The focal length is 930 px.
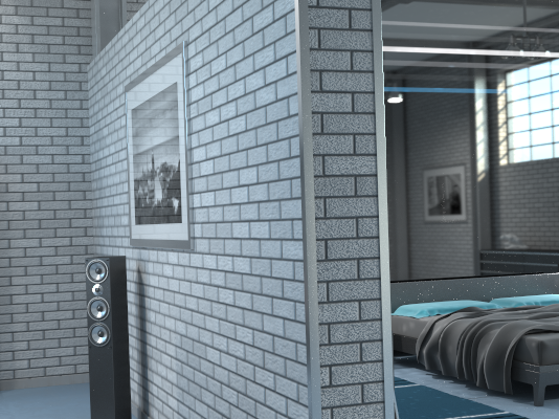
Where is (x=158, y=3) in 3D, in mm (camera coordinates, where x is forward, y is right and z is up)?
(5052, -655, 1114)

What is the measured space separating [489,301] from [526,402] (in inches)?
92.5

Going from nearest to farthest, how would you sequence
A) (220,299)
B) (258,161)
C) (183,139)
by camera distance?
(258,161)
(220,299)
(183,139)

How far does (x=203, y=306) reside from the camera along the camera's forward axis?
14.4 ft

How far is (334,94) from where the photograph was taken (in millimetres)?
3192

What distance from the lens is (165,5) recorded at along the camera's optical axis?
4900 millimetres

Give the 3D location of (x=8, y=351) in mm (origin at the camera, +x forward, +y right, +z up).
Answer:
(7109, -2083, -1093)

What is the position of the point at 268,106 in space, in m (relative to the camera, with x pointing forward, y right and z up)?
(3.47, -0.04, 0.38)

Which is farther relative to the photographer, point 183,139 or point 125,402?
point 125,402

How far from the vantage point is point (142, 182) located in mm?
5490

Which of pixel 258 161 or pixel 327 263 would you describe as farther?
pixel 258 161

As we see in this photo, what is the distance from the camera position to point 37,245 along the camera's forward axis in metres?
7.21

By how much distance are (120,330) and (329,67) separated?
292cm

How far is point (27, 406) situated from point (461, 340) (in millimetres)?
3058

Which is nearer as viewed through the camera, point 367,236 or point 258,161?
point 367,236

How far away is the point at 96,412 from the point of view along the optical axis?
549 cm

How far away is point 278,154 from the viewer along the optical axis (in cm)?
338

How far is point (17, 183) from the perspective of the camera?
7165 mm

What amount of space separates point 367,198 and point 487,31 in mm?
5730

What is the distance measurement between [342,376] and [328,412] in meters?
0.13

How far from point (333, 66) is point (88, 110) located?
4522 mm

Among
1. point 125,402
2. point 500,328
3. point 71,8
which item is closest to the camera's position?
point 125,402

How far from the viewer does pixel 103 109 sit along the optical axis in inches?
266
